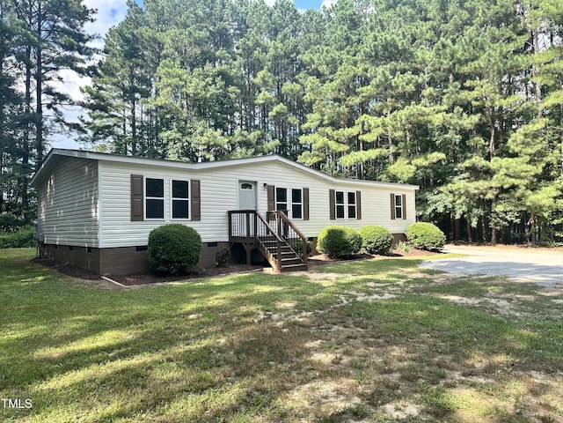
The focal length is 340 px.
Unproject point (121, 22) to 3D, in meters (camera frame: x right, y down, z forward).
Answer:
(-13.95, -16.49, 30.12)

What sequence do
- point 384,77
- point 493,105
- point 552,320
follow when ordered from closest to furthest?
point 552,320 → point 493,105 → point 384,77

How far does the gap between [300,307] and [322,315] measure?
0.53 metres

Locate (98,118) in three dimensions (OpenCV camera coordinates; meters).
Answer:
(-14.58, -7.38, 27.41)

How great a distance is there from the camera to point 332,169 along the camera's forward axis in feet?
86.3

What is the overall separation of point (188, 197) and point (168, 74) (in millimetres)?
20042

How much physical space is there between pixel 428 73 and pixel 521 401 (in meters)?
23.5

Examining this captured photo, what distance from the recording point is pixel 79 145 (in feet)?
93.8

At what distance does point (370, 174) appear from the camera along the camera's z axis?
1075 inches

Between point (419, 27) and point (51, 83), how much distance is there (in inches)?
1101

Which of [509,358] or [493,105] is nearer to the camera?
[509,358]

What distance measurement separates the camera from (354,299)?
595 cm

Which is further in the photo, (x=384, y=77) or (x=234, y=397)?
(x=384, y=77)

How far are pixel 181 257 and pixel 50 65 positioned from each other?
26.1 m

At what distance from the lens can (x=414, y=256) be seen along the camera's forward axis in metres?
14.0

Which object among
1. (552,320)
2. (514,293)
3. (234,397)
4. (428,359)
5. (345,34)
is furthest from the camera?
(345,34)

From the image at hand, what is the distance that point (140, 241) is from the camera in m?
9.58

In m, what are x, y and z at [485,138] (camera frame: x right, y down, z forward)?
(12.54, -4.47, 21.23)

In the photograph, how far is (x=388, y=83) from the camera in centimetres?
2255

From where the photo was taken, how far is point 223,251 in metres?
11.1

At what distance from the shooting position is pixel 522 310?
16.6ft

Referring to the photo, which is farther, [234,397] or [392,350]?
[392,350]

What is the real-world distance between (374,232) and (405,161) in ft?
32.0
